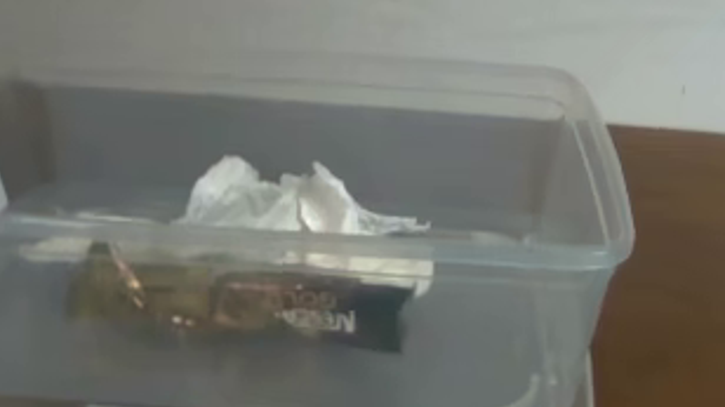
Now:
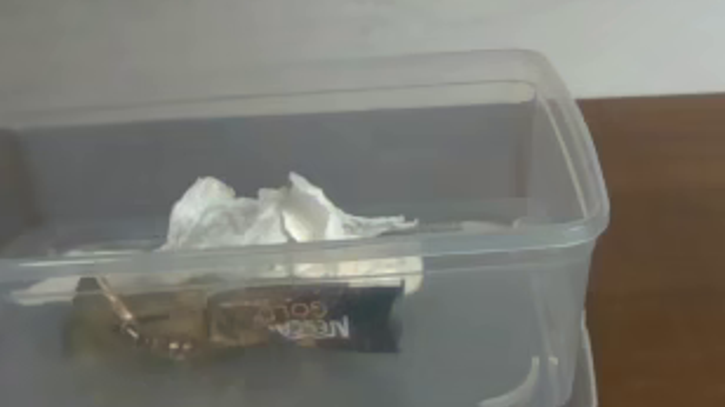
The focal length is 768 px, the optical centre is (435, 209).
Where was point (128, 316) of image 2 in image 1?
[135, 285]
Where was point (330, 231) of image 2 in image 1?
[346, 225]
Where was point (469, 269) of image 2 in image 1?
[488, 280]
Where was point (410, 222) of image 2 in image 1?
[422, 225]
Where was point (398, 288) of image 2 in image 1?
[409, 290]
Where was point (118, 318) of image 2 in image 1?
[125, 286]
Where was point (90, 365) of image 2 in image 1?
[93, 329]
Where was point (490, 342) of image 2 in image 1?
[496, 354]
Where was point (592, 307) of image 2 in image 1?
[594, 331]
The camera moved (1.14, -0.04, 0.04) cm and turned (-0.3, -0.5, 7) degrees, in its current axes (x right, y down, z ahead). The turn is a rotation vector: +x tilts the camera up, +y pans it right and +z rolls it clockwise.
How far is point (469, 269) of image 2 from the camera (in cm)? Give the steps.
Same point in image 1: (488, 280)
Lens distortion: small
Corrected for the turn = (488, 280) rotated by (0.3, 0.5, -7) degrees = (503, 269)
Parallax in x = 503 - 469 = 34 px
Pixels from centre = 503 - 435 = 68 px
Depth = (focal length × move right - pixels from centre × move ahead) / parallax = (768 × 1.14 - 68 × 0.04) / 34 = (875.52 - 2.72) / 34 = 872.8 / 34 = 25.7 cm
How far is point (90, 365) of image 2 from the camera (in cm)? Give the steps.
Same point in image 1: (93, 329)
Lens distortion: small
Corrected for the turn = (93, 329) rotated by (0.3, 0.5, -7) degrees = (118, 365)
Parallax in x = 118 - 90 = 28 px
Pixels from centre = 118 - 435 = -317 px
Depth = (focal length × move right - pixels from centre × move ahead) / parallax = (768 × 1.14 - (-317) × 0.04) / 28 = (875.52 - (-12.68)) / 28 = 888.2 / 28 = 31.7 cm
